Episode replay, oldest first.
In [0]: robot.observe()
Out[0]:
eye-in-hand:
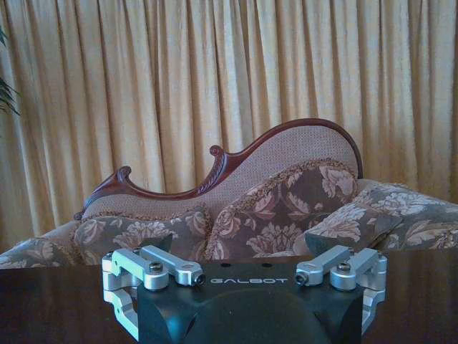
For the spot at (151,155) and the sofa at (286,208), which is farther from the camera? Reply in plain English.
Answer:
It would be the spot at (151,155).
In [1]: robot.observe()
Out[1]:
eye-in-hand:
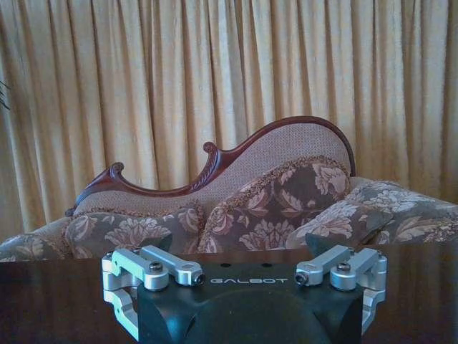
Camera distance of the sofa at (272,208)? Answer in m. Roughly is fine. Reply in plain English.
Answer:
The sofa at (272,208) sits about 1.3 m away.
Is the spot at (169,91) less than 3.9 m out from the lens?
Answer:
Yes.
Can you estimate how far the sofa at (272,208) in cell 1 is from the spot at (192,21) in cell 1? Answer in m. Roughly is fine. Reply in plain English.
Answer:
About 1.5 m apart.
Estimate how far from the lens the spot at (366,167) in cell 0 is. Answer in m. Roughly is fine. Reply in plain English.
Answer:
It's 2.1 m away.
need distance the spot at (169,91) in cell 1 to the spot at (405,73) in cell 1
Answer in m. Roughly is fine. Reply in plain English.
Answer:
Around 1.7 m.
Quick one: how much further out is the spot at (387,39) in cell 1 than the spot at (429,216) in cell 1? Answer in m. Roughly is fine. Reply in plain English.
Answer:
Close to 1.2 m.
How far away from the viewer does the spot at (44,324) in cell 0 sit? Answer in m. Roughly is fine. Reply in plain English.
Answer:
Estimated at 0.3 m.
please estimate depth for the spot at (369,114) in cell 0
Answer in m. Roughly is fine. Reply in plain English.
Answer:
Estimated at 2.1 m.
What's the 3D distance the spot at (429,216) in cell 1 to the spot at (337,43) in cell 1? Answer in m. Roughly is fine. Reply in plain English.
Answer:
Roughly 1.6 m.
